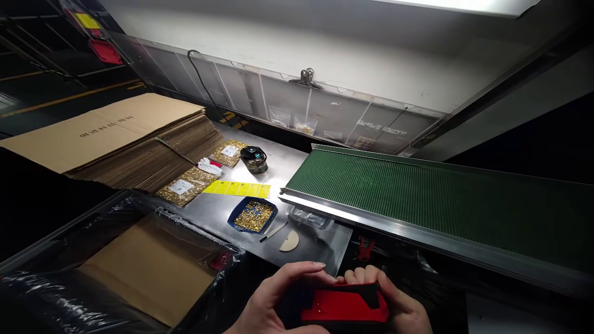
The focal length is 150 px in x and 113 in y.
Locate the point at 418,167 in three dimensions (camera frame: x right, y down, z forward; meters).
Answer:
(0.451, 0.003, 0.576)

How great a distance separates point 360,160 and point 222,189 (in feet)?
2.249

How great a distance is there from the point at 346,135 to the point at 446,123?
0.327m

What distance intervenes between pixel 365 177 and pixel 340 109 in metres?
0.356

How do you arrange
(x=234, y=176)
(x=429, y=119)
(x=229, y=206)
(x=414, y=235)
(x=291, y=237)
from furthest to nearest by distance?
1. (x=234, y=176)
2. (x=229, y=206)
3. (x=291, y=237)
4. (x=429, y=119)
5. (x=414, y=235)

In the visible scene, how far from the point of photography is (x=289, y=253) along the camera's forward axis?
0.594m

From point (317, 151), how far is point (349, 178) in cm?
23.3

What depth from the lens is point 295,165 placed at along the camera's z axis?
866 mm

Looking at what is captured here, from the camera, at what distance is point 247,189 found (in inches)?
29.38

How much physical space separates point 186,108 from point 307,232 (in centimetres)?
88.8

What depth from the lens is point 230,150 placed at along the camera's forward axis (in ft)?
2.782

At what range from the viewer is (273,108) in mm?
691

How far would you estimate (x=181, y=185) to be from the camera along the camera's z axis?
697 millimetres

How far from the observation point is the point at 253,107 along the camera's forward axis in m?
0.746

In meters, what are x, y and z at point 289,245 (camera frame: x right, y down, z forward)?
(-0.054, 0.421, 0.594)

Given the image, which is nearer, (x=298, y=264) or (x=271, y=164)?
(x=298, y=264)

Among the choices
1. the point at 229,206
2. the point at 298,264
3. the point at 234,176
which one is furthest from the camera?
the point at 234,176

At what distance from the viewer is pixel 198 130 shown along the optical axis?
2.330 feet

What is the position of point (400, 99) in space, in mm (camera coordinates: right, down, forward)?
(297, -273, 449)

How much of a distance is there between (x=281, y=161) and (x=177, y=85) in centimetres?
82.6

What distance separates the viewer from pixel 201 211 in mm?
685

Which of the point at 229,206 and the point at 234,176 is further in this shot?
the point at 234,176
